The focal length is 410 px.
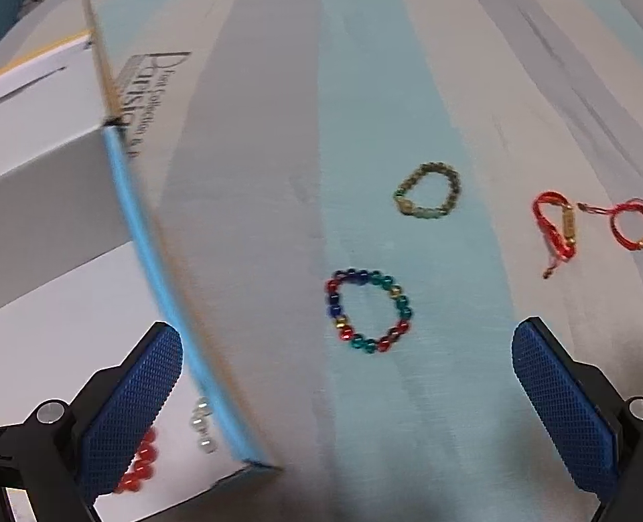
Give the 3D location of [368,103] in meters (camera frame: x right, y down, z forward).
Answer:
(0.051, -0.172, 0.425)

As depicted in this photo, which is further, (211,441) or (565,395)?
(211,441)

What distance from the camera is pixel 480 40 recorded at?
510 millimetres

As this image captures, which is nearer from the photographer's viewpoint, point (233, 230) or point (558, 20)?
point (233, 230)

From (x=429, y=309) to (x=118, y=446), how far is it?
0.26 metres

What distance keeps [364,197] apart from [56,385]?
30.4cm

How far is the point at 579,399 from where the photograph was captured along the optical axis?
71 mm

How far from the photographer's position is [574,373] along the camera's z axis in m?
0.08

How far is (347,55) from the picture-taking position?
1.582 feet

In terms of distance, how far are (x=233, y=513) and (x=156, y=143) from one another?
13.82 inches

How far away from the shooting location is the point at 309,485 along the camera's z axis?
241 millimetres

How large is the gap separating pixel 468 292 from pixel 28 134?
502mm

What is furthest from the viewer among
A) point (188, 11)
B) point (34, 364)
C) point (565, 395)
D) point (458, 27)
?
point (188, 11)

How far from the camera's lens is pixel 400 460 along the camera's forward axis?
248 mm

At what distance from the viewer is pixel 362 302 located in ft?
1.00

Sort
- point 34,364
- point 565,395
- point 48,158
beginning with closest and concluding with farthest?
point 565,395, point 48,158, point 34,364

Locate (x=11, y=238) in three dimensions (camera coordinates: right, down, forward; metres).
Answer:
(-0.243, -0.009, 0.255)

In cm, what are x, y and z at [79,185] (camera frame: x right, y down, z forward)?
(-17.9, -5.1, 26.1)

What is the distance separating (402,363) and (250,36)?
1.576 ft

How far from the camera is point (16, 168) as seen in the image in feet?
0.72

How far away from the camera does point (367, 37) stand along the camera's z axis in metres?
0.51

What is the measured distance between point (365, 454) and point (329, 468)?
0.03 metres
